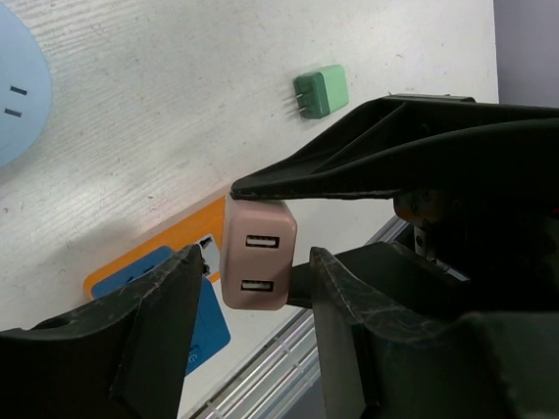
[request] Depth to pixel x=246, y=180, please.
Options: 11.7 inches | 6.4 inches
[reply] 6.4 inches
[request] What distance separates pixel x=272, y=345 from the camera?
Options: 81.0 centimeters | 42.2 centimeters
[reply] 42.2 centimeters
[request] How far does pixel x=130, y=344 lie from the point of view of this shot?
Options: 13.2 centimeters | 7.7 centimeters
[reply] 7.7 centimeters
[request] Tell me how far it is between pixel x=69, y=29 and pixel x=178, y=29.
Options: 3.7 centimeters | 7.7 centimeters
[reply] 7.7 centimeters
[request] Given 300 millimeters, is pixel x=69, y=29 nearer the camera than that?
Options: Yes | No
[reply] Yes
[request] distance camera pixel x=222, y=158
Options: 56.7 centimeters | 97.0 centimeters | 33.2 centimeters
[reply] 33.2 centimeters
